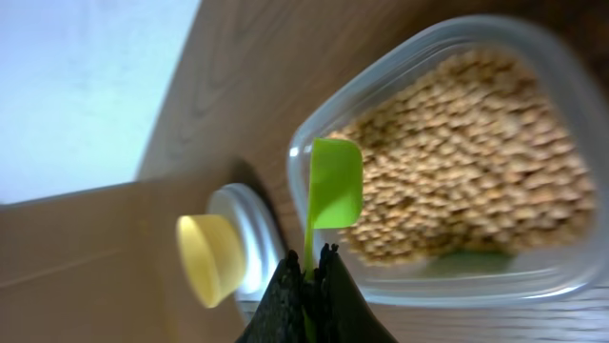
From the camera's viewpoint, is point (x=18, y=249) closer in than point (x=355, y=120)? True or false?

False

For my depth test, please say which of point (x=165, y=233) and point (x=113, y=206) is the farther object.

point (x=113, y=206)

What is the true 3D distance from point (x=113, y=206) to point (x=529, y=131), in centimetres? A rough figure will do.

117

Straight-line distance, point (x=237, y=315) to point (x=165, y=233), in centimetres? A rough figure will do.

42

